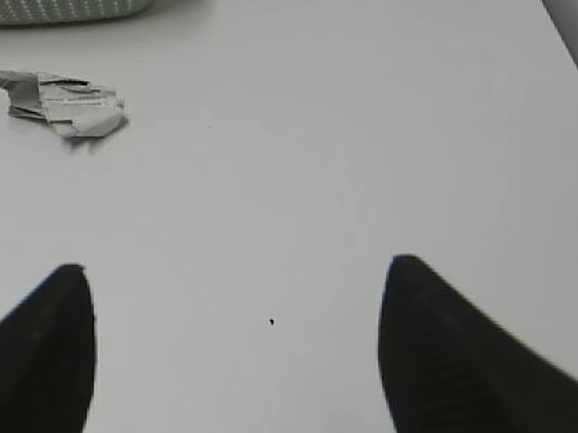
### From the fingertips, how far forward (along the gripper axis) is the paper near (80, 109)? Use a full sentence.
The paper near (80, 109) lies ahead of the gripper tips, along the gripper axis, by 32.5 cm.

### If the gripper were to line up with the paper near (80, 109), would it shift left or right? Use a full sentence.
Relative to my fingers, the paper near (80, 109) is on my left.

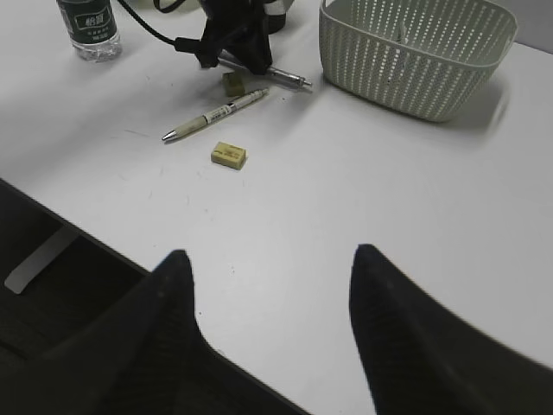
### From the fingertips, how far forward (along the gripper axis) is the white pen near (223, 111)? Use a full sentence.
The white pen near (223, 111) lies ahead of the gripper tips, along the gripper axis, by 38.2 cm.

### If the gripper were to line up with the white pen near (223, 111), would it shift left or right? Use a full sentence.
Relative to my fingers, the white pen near (223, 111) is on my left.

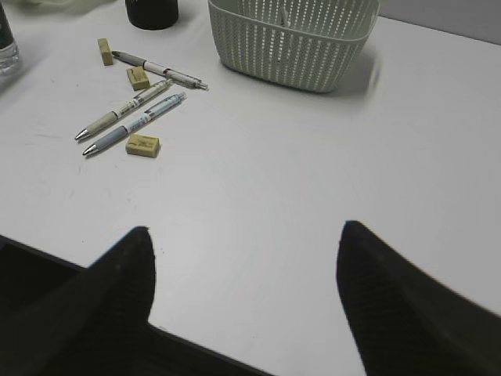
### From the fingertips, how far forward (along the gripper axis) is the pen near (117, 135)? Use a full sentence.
The pen near (117, 135) lies ahead of the gripper tips, along the gripper axis, by 32.0 cm.

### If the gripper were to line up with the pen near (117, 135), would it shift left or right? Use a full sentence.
Relative to my fingers, the pen near (117, 135) is on my left.

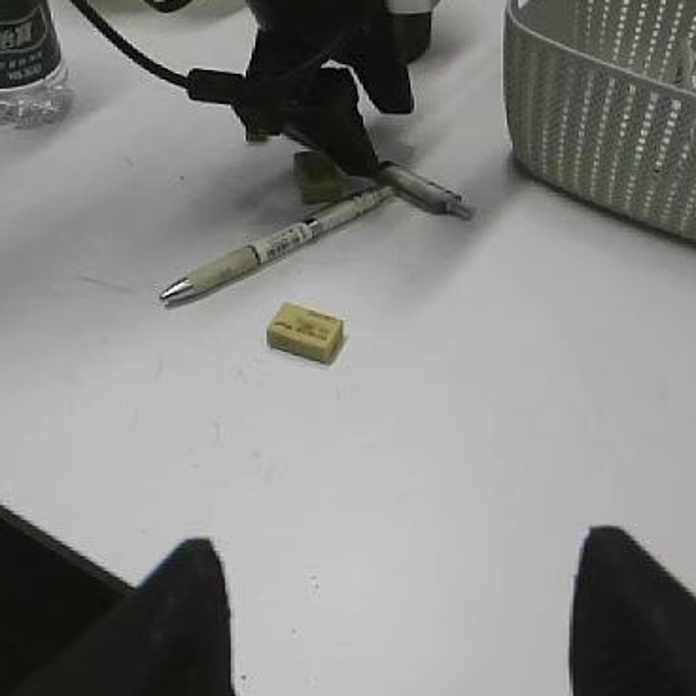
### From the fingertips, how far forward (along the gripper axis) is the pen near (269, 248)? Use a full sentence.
The pen near (269, 248) lies ahead of the gripper tips, along the gripper axis, by 37.2 cm.

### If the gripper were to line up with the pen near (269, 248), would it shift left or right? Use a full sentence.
Relative to my fingers, the pen near (269, 248) is on my left.

